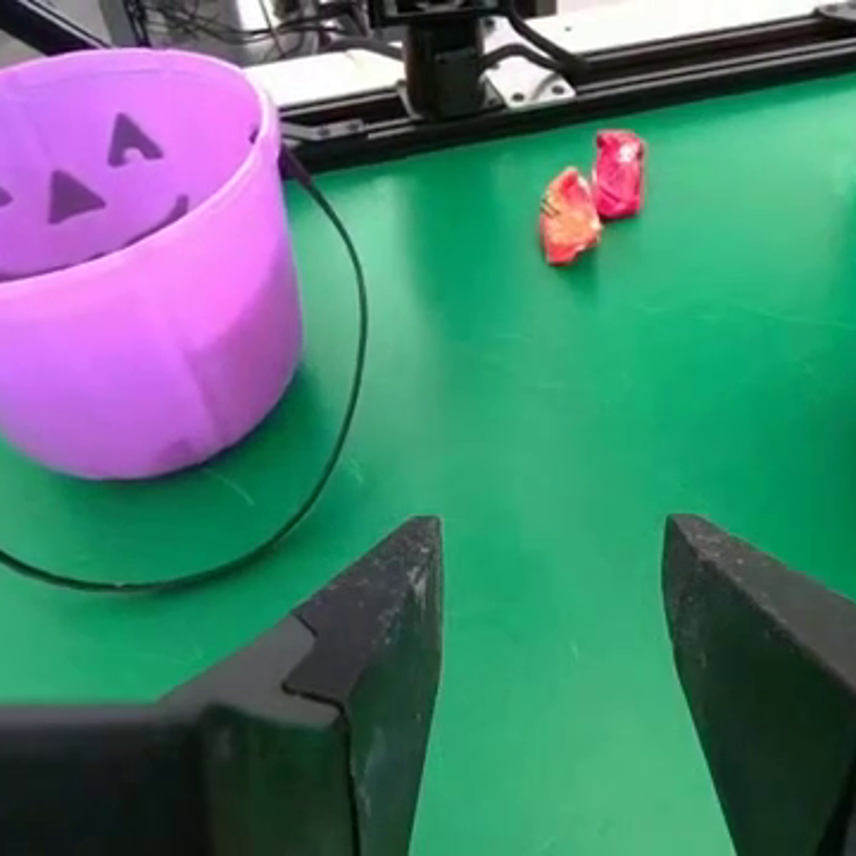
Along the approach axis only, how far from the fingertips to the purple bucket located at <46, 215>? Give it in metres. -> Looks like 0.297 metres.
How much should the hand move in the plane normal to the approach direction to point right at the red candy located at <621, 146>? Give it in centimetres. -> It's 7.9 centimetres to the right and 4.8 centimetres up in the gripper's frame.
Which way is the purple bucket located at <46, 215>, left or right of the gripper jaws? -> I'm going with left.
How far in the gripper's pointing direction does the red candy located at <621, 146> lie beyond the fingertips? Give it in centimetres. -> Estimated 43.1 centimetres.
